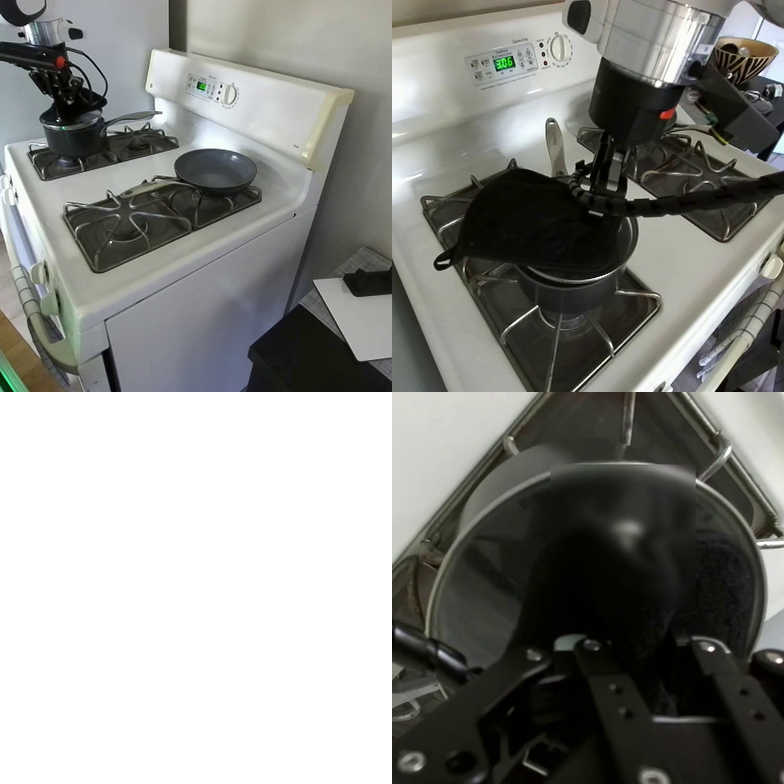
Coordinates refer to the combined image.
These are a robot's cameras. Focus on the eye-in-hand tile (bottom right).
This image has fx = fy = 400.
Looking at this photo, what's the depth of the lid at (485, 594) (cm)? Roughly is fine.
Approximately 17 cm.
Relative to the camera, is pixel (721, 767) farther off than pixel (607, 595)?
No.
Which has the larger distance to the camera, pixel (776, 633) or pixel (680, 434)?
Pixel (776, 633).
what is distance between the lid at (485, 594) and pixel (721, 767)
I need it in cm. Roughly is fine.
Approximately 12 cm.
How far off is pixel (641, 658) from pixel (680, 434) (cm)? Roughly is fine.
Approximately 21 cm.
